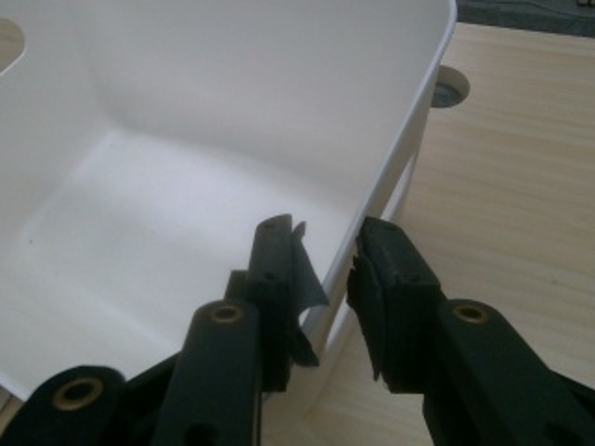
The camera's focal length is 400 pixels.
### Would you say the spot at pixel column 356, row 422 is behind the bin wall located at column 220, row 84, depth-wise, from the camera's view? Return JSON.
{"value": false}

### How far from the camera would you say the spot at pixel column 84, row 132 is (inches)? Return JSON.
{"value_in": 11.5}

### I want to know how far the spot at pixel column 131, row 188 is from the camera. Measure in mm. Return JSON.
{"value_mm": 285}

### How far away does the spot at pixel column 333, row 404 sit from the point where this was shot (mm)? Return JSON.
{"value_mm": 212}

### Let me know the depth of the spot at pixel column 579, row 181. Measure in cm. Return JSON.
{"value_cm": 26.1}

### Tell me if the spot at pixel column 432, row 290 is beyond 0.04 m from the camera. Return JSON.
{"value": true}

